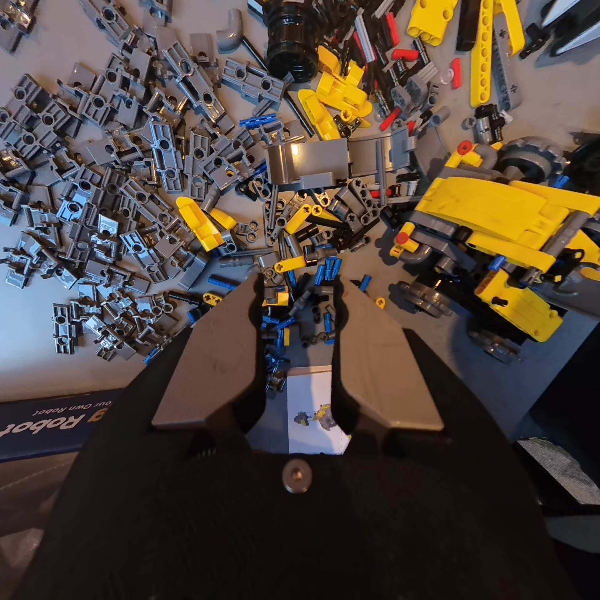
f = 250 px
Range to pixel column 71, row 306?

I'd estimate 17.5 cm.

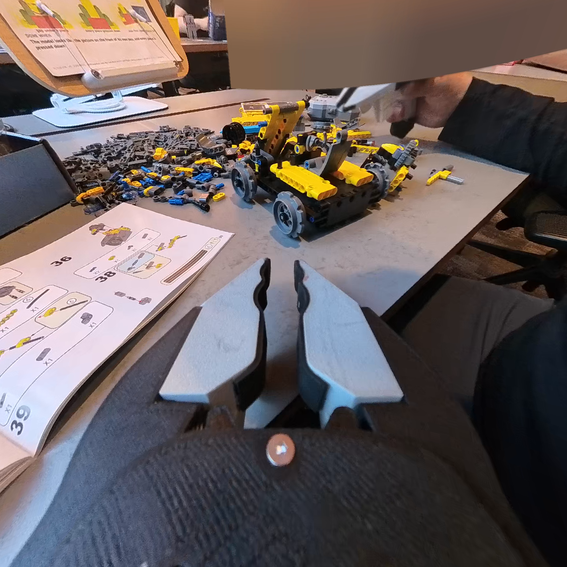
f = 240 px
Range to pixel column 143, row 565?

I'd estimate 3.7 cm.

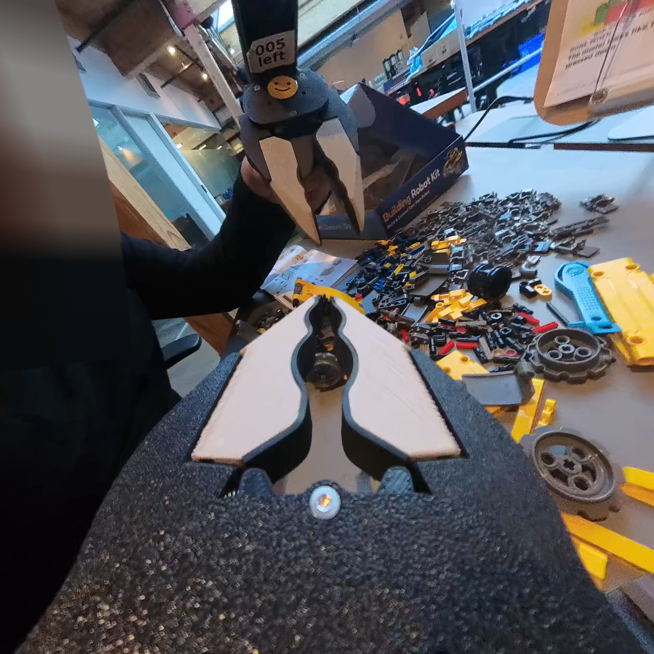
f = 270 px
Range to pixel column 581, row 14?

I'd estimate 28.5 cm.

